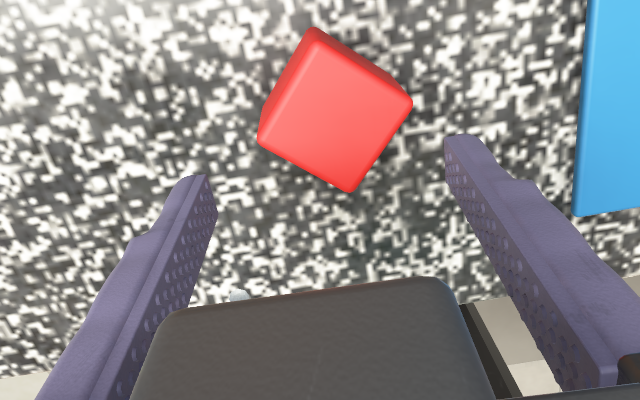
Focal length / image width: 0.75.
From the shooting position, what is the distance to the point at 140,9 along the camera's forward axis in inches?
8.75

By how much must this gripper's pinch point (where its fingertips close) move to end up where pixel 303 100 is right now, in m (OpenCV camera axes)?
(-0.009, -0.032, 0.026)

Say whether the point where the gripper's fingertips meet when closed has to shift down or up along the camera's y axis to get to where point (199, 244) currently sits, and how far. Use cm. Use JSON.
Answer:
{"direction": "down", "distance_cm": 2.1}

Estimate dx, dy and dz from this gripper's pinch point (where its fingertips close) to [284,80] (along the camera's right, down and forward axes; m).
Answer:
(-0.018, -0.043, 0.039)

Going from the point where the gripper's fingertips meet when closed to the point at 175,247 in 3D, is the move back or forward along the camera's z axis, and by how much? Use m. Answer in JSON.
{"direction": "back", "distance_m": 0.041}

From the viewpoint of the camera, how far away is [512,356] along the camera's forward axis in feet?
5.071

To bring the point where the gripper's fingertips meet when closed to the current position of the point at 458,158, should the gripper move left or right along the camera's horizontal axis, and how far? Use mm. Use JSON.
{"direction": "right", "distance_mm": 39}

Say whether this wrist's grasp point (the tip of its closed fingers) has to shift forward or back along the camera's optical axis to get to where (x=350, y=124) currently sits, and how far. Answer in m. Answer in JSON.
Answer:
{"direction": "forward", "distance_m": 0.031}

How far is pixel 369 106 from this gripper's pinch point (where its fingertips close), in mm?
45

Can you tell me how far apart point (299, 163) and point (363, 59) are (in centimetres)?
5.9

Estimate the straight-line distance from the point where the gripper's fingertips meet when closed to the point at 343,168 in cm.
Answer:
4.1

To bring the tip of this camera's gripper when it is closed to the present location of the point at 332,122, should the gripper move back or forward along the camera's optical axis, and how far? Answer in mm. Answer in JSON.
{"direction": "forward", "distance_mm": 31}

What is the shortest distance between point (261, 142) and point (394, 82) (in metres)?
0.065

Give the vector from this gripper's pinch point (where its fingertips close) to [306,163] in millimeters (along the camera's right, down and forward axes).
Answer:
(-8, -8, 38)

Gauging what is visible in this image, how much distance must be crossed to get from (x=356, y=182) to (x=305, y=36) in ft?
0.228

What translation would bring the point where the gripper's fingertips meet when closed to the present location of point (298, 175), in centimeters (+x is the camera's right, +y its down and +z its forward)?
(-1.4, -0.5, 9.5)

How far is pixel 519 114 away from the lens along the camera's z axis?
0.834ft

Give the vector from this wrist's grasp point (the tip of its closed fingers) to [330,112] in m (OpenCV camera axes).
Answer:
(0.002, -0.028, 0.029)

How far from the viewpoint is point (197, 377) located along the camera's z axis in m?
0.043

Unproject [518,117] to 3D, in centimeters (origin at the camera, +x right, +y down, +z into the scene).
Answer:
(10.5, -4.3, 25.5)
